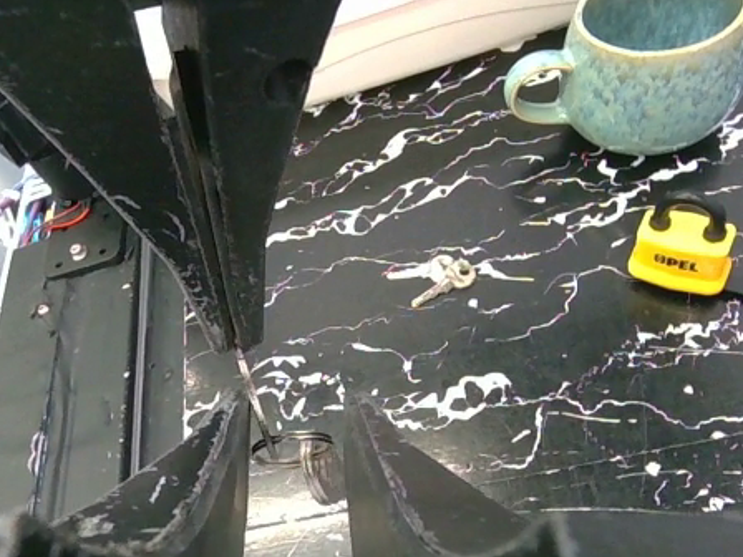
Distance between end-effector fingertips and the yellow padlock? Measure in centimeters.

28.3 cm

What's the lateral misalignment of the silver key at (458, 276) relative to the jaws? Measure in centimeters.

right: 10.1 cm

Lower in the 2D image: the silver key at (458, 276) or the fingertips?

the fingertips

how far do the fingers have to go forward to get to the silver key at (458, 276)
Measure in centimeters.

20.4 cm

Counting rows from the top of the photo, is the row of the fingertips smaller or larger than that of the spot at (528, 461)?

smaller

